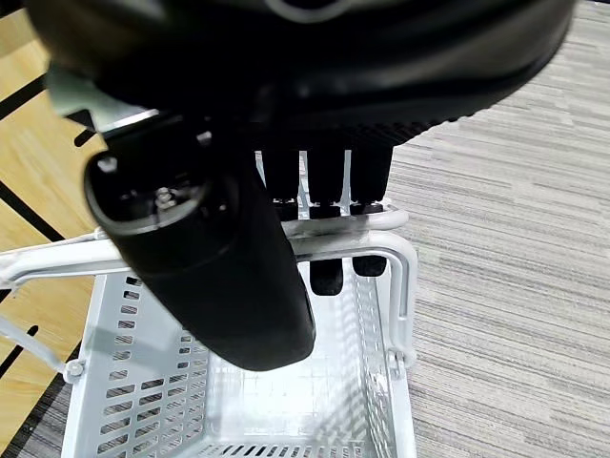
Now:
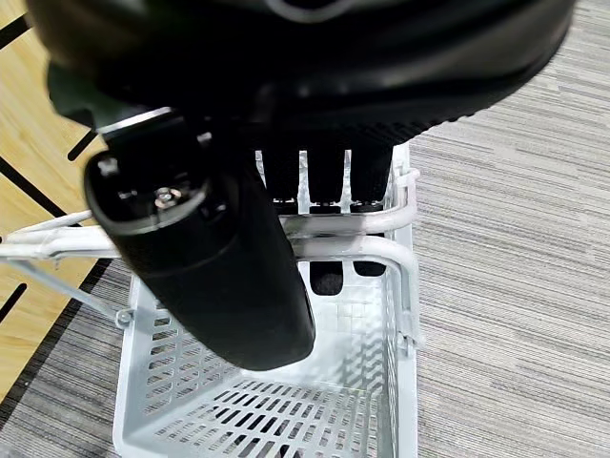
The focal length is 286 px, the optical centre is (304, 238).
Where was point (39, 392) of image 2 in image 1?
[43, 438]
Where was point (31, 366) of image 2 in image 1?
[38, 410]
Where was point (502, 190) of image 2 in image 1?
[521, 224]
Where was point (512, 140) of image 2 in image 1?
[527, 174]
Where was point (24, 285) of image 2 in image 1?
[35, 328]
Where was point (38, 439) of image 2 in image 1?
out of view
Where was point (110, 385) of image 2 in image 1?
hidden
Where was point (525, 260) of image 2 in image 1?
[552, 299]
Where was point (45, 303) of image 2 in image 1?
[54, 346]
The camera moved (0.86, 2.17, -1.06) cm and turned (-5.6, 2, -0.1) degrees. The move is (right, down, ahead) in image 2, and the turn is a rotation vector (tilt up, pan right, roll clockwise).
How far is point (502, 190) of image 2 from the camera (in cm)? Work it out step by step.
Match in image 1: (521, 224)
Lens distortion: small
With the camera's turn undone = (521, 224) rotated by (5.6, -2, 0.1) degrees = (508, 197)
Parallax in y = 197 - 190 = 7 px, too small to triangulate
Depth by eye: about 81.3 cm
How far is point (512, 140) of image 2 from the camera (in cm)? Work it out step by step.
Match in image 1: (527, 174)
Lens distortion: small
With the camera's turn undone = (527, 174) rotated by (5.6, -2, 0.1) degrees = (517, 146)
Parallax in y = 146 - 140 = 6 px, too small to triangulate
Depth by eye: about 91.3 cm
